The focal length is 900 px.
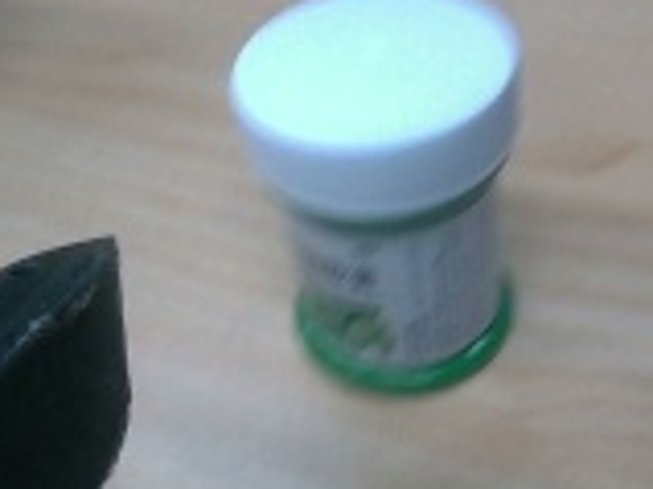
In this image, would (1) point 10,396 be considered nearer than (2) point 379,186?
Yes

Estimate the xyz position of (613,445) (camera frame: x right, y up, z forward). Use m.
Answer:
(0.045, -0.032, 0.138)

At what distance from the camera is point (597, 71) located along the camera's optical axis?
20.8 centimetres

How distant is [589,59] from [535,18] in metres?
0.02

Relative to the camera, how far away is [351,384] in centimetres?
15.2

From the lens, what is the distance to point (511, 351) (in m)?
0.15

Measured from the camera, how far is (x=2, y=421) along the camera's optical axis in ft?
0.23

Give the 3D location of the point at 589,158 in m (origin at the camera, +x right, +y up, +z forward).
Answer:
(0.056, 0.018, 0.187)

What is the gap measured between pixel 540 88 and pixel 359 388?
0.09 metres

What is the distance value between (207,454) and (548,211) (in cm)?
8.1

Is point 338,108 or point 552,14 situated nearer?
point 338,108

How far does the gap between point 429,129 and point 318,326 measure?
50 millimetres

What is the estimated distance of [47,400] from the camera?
78 mm

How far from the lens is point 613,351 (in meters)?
0.15

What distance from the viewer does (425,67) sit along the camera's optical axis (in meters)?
0.12

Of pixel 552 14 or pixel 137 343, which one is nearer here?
pixel 137 343

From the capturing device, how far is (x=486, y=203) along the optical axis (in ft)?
0.43
